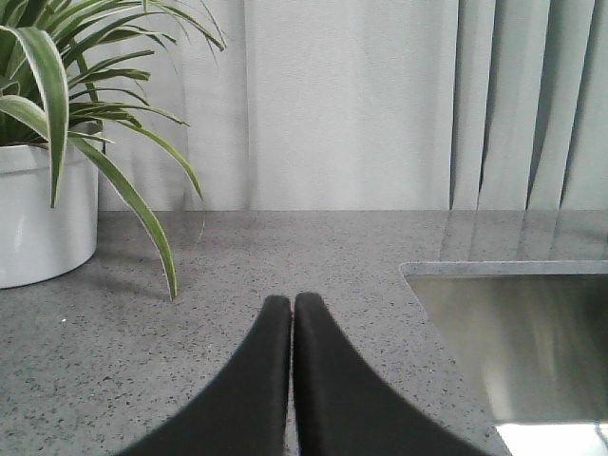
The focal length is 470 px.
Operator: Is the long-leaved green plant at (114, 104) left or right of the gripper, and by how much? Measure in inches. No need to be exact. Answer in a sentence.
Robot: The side offset from the fingertips to the long-leaved green plant at (114, 104) works out to 7 inches left.
Operator: Tell me the along-axis distance from the gripper's tips to the long-leaved green plant at (114, 104). Measure in inches. No need to be exact. Answer in a sentence.
Robot: Counting only the direction the gripper points, the long-leaved green plant at (114, 104) is ahead of the jaw tips by 15 inches.
